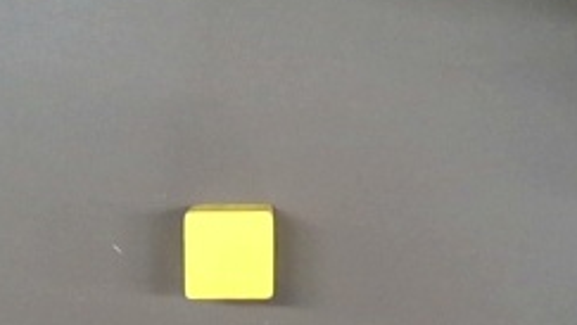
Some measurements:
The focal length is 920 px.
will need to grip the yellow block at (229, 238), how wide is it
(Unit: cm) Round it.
5 centimetres
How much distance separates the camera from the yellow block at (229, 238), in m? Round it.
0.51 metres
